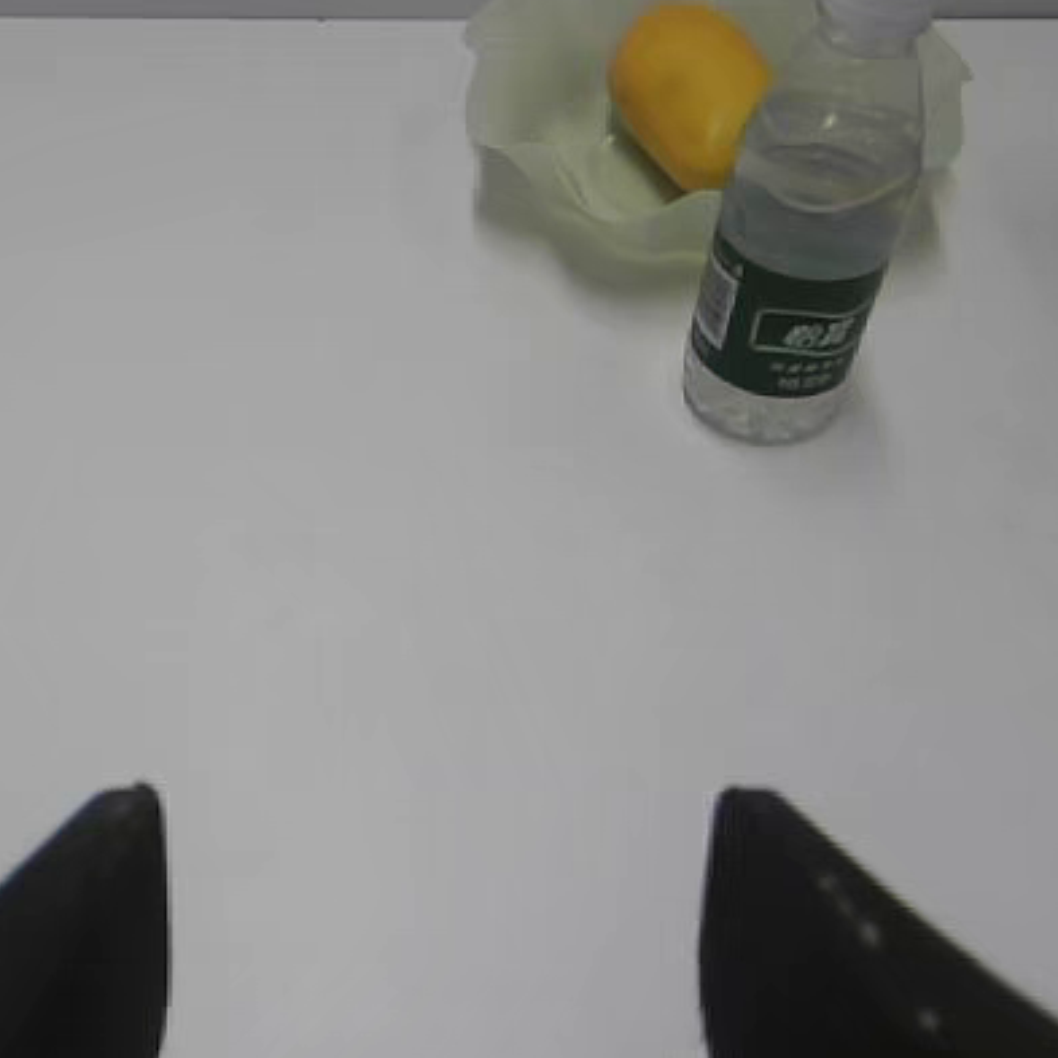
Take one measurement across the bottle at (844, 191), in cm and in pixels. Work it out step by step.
Actual size ≈ 5.3 cm
Edge pixels: (739, 156), (905, 211)
Size in the image = √((905 - 739)² + (211 - 156)²) = 175 px
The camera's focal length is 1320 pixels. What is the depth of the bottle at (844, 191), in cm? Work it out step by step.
Distance = focal length · actual size / size in the image = 1320 · 5.3 / 175 = 40.0 cm
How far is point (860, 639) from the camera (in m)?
0.42
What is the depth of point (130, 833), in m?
0.11
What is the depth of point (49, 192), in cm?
57.8
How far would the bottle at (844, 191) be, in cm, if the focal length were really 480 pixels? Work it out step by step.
Distance = focal length · actual size / size in the image = 480 · 5.3 / 175 = 14.5 cm
